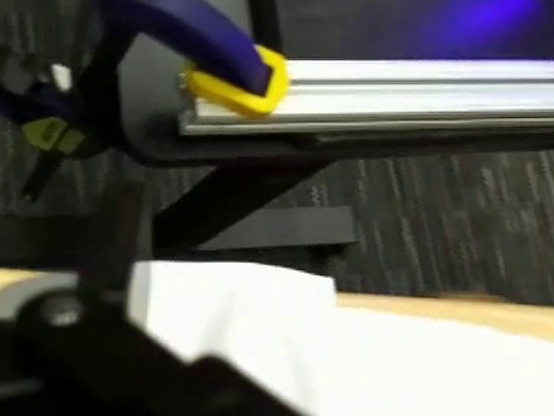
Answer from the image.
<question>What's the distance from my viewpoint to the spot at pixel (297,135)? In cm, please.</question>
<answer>around 41.2 cm</answer>
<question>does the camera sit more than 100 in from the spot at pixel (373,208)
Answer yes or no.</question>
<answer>no</answer>
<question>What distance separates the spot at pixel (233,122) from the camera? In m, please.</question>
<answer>around 0.390 m</answer>
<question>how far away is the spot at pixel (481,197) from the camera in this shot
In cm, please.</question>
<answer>around 167.8 cm</answer>
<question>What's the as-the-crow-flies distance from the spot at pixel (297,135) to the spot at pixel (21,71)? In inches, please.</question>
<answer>around 6.2 in</answer>
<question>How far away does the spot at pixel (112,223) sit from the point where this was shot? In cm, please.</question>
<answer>around 14.3 cm</answer>
